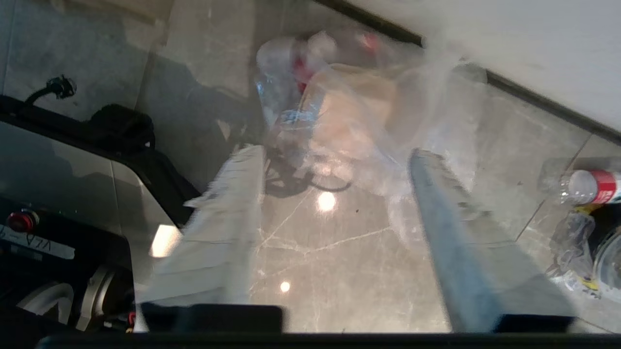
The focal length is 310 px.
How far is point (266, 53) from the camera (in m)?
0.540
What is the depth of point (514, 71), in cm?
49.0
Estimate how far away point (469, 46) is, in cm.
46.5
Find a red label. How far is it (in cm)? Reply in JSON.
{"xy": [604, 187], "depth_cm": 57.2}
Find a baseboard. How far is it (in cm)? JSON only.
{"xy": [533, 100], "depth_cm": 58.5}
